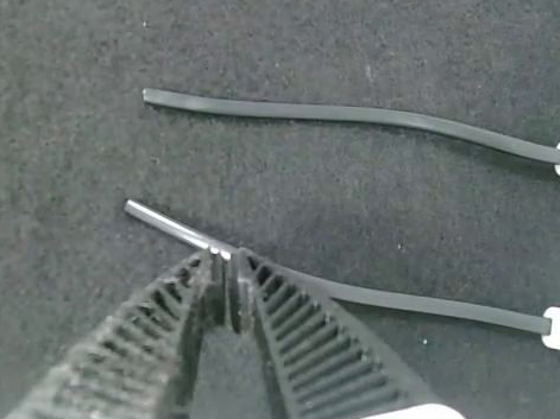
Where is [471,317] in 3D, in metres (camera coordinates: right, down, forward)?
(0.056, 0.032, 0.163)

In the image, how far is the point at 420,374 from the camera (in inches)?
6.36

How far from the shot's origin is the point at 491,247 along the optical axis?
169 millimetres

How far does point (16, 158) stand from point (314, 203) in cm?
9.3

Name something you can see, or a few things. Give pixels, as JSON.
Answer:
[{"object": "thin black cord", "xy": [394, 299]}]

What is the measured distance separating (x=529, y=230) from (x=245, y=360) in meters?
0.10

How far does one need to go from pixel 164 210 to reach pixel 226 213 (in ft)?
0.06

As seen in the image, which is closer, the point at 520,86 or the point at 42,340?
the point at 42,340

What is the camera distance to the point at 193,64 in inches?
6.83

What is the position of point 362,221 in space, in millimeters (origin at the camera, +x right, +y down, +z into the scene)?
(25, 4, 168)

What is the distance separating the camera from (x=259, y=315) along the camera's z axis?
109mm

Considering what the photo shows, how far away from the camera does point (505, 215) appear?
17.1cm

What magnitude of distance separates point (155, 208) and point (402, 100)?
8.6 cm

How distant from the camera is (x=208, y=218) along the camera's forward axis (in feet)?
0.54

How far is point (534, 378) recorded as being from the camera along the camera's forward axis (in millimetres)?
163

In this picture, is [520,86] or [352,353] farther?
[520,86]

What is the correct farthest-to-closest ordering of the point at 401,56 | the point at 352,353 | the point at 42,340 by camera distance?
the point at 401,56
the point at 42,340
the point at 352,353

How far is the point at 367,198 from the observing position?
0.17 meters
